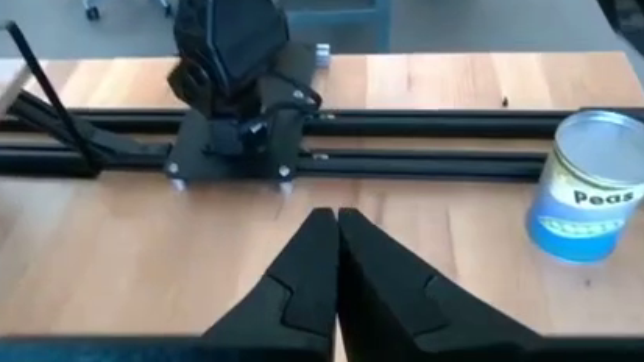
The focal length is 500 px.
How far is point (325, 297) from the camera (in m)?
0.067
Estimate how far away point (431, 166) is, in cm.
45.3
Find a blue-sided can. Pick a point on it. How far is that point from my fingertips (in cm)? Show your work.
Where the fingertips would meet: at (335, 238), depth: about 10.9 cm
Blue-sided can: at (608, 158), depth: about 33.2 cm
Forward = object depth - fingertip depth = 33.2 - 10.9 = 22.3 cm
Right of the fingertips: about 20.5 cm
Down from the fingertips: about -1.5 cm
Distance = sqrt(forward^2 + right^2 + down^2) = sqrt(22.3^2 + 20.5^2 + (-1.5)^2) = 30.3 cm
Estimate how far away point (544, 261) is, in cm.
38.9
